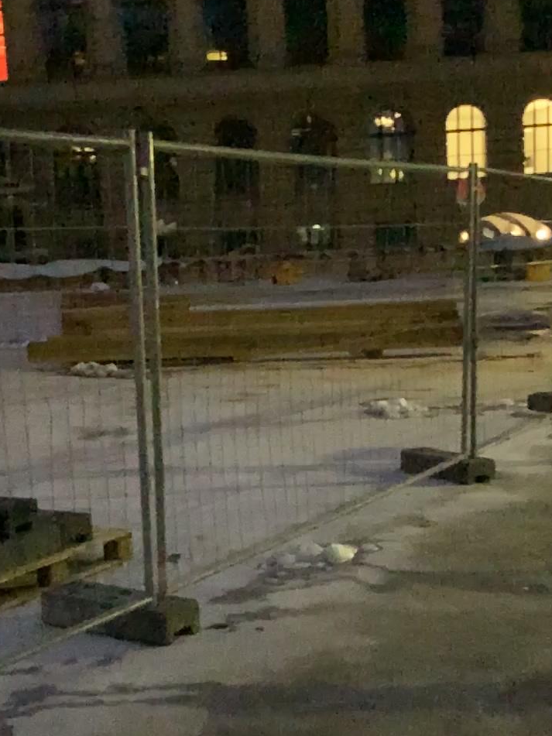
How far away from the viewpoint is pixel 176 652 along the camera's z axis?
4578 mm

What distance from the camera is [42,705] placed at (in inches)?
162

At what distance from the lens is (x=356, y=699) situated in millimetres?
4131

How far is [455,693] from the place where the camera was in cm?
416

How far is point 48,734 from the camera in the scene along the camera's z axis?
12.7 feet
